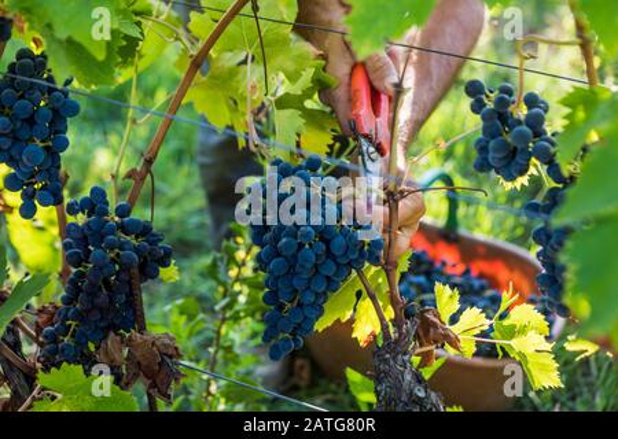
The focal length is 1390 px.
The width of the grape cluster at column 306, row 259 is 0.11m.
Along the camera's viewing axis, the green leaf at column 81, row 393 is 1.15m out.
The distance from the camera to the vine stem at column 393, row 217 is 1.21m.
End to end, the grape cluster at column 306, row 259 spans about 0.17m.
